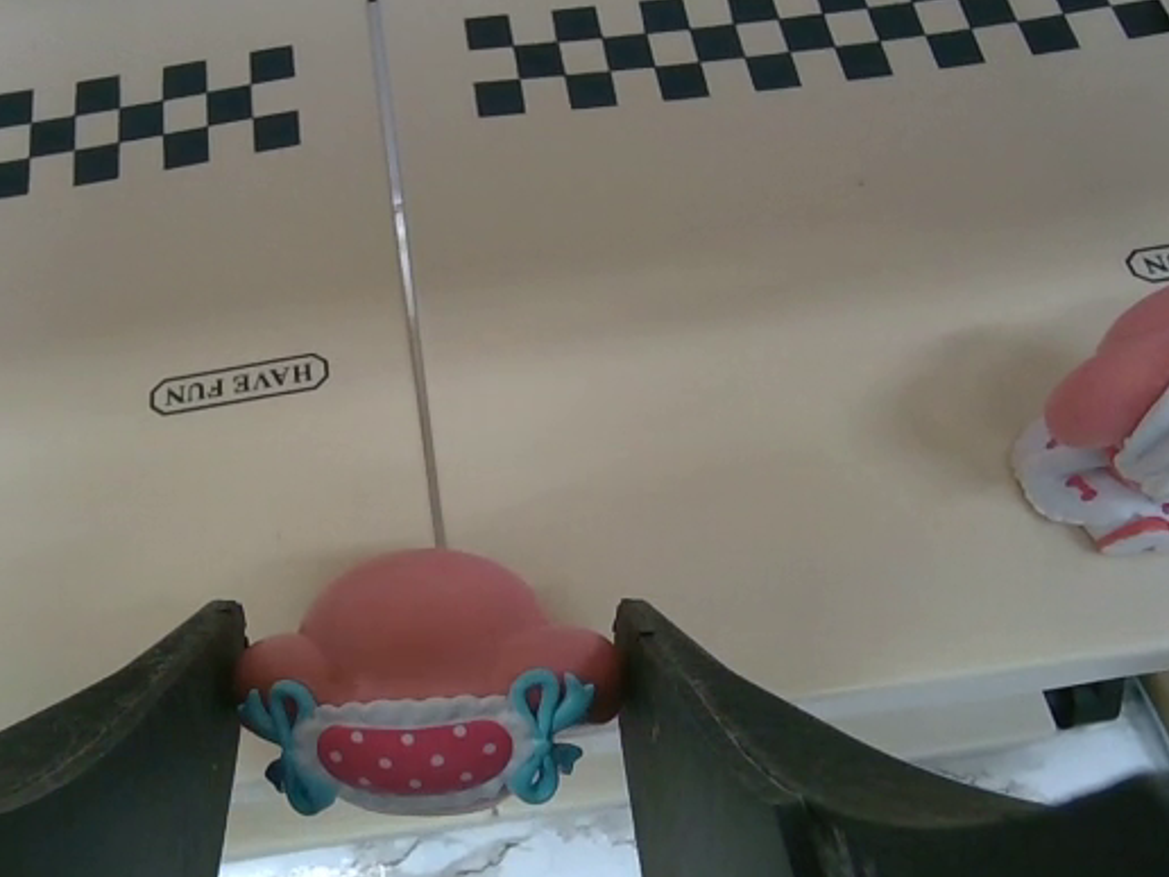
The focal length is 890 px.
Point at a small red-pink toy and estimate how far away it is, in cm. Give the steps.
Position in the image: (424, 690)
Edge pixels: (239, 682), (619, 682)
Apparent size = 619 − 239 = 380 px
True size ≈ 5.6 cm
Depth = focal length × true size ÷ apparent size = 890 × 5.6 ÷ 380 = 13.1 cm
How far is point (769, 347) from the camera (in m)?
0.200
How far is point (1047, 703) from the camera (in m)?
0.364
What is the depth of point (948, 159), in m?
0.220
